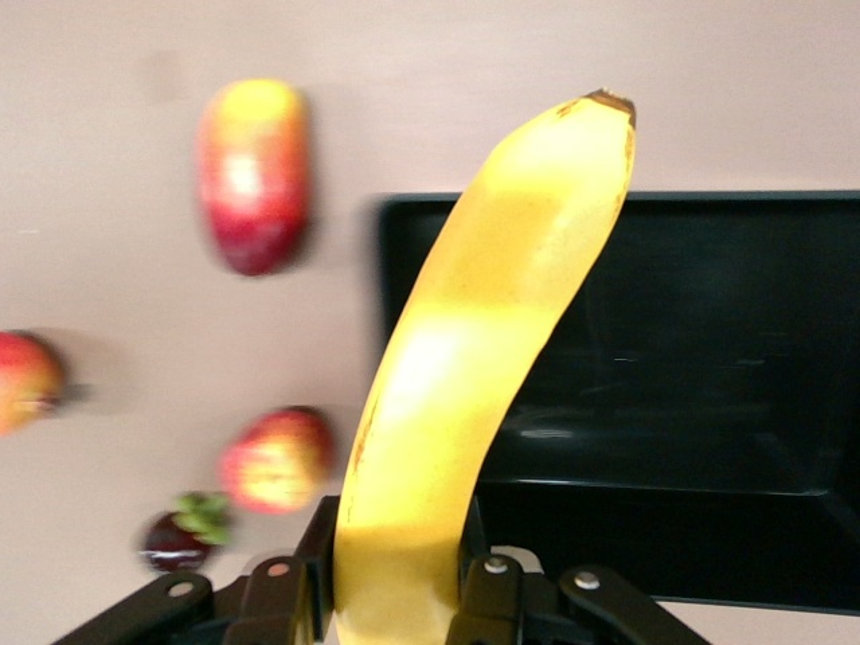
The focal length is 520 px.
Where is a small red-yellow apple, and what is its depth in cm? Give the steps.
Position in the image: (31, 370)
Endpoints: (32, 336), (32, 419)
Span in pixels = 419 - 336 = 83 px
Real span: about 6.5 cm
Distance = focal length * real span / span in pixels = 520 * 6.5 / 83 = 40.7 cm
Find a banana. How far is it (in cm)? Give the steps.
Position in the image: (520, 241)
Endpoints: (393, 334), (519, 386)
Span in pixels = sqrt((519 - 393)^2 + (386 - 334)^2) = 136 px
Real span: about 3.1 cm
Distance = focal length * real span / span in pixels = 520 * 3.1 / 136 = 11.9 cm
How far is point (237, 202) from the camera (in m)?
0.306
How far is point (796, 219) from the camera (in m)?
0.324
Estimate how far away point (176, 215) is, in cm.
36.8
